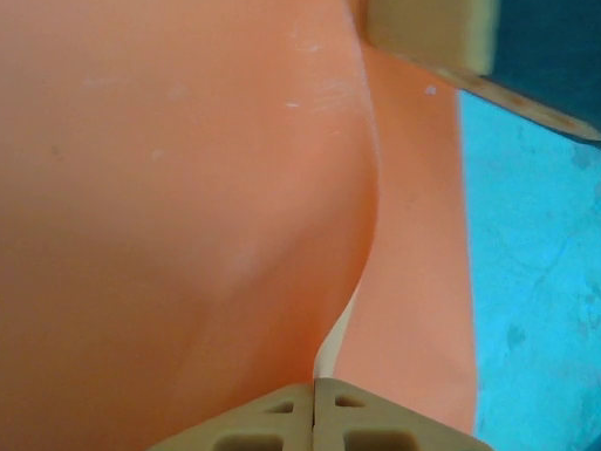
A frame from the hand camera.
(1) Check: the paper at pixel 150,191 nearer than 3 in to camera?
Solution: no
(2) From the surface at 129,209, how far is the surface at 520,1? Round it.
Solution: about 4 in
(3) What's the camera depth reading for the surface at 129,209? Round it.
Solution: about 5 in
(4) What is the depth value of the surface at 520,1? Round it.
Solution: about 3 in
